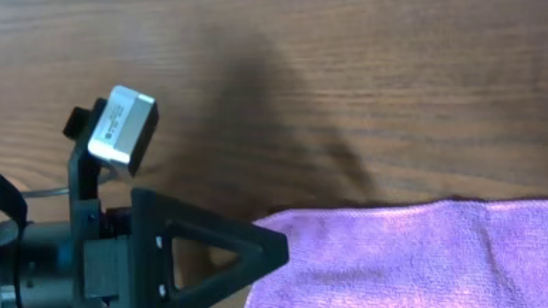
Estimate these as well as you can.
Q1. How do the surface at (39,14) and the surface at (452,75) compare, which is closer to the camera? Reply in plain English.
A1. I'd say the surface at (452,75).

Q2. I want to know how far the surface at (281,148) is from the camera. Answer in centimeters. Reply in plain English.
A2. 33.3 centimeters from the camera.

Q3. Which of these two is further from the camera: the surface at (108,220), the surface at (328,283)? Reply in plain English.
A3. Looks like the surface at (328,283).

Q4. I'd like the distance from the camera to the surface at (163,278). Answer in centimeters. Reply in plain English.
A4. 19.9 centimeters from the camera.

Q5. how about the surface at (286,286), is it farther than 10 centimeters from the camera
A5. yes

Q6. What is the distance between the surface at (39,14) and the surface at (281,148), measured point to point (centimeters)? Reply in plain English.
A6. 36.6 centimeters

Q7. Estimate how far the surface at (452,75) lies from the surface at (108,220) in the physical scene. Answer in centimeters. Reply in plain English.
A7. Somewhere around 22.2 centimeters.

